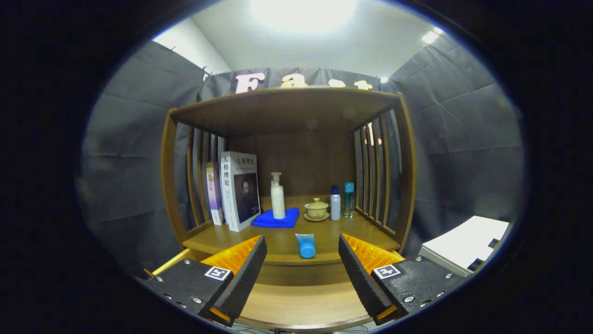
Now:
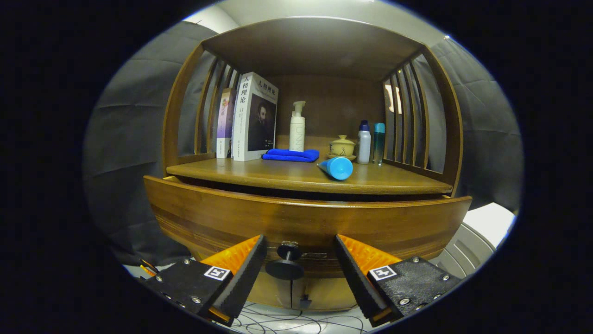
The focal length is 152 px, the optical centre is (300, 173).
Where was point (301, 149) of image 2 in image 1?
[282, 214]
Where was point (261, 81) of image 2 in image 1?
[239, 158]
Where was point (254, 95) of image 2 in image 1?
[235, 175]
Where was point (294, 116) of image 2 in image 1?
[273, 186]
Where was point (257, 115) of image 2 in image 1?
[241, 191]
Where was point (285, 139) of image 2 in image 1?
[268, 200]
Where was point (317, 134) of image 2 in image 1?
[296, 194]
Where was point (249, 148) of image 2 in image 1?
[240, 220]
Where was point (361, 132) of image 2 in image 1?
[332, 196]
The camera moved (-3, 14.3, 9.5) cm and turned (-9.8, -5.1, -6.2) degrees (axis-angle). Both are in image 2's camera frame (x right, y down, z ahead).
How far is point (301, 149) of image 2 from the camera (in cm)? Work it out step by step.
Same point in image 1: (282, 214)
Lens distortion: too large to triangulate
Estimated depth ≈ 43.1 cm
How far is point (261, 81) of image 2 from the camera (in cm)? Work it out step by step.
Same point in image 1: (239, 158)
Lens distortion: too large to triangulate
Estimated depth ≈ 33.7 cm
